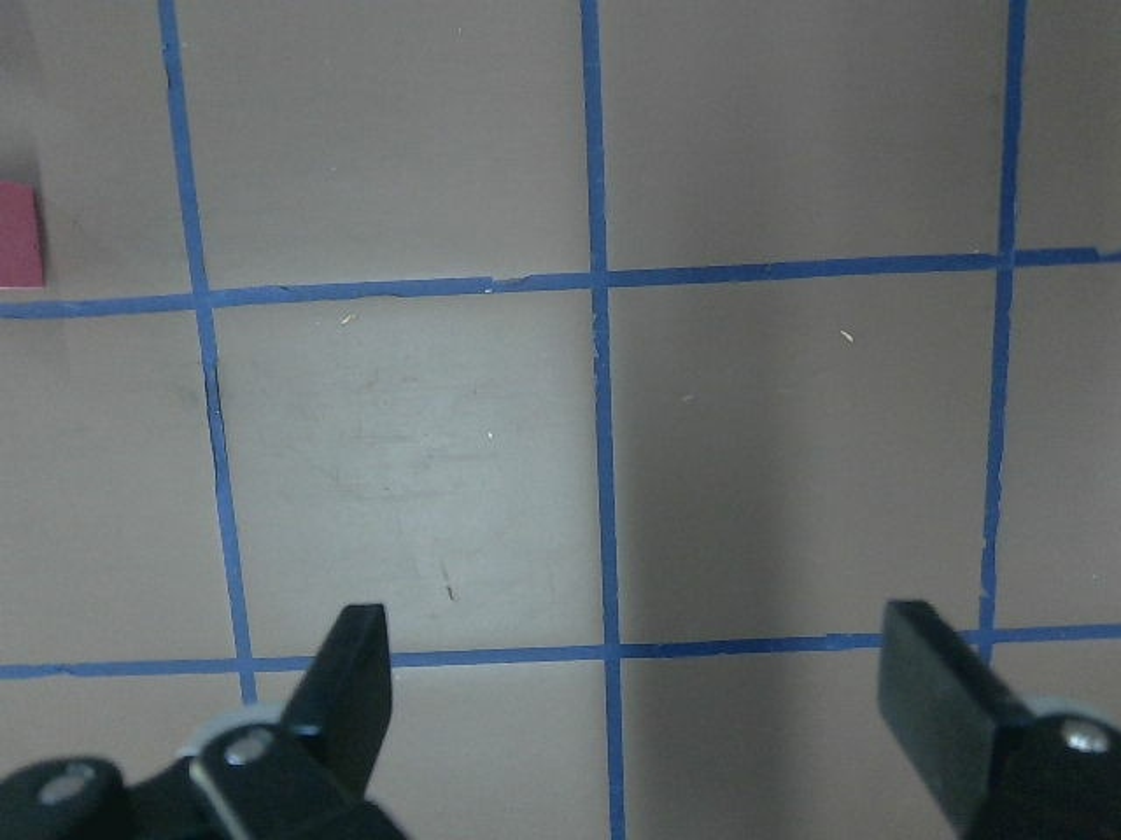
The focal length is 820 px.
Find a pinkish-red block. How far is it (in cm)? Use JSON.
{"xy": [16, 238], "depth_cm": 46.8}
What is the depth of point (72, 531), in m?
0.519
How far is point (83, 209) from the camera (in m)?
0.483
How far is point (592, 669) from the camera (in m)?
0.530
